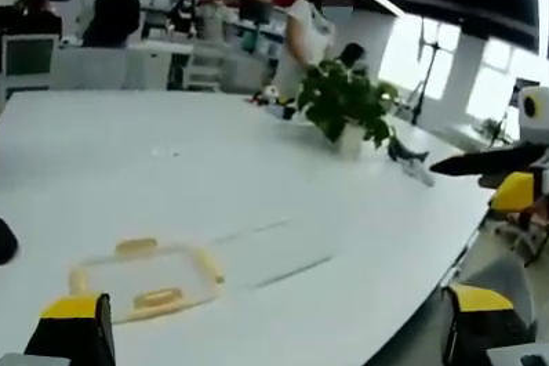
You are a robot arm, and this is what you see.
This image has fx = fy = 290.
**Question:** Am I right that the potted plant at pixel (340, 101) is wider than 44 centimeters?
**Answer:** No

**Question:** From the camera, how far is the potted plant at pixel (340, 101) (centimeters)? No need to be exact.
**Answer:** About 89 centimeters

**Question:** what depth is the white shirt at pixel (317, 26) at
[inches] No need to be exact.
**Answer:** About 71 inches

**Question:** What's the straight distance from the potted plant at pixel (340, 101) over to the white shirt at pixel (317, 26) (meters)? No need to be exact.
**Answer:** About 1.15 meters

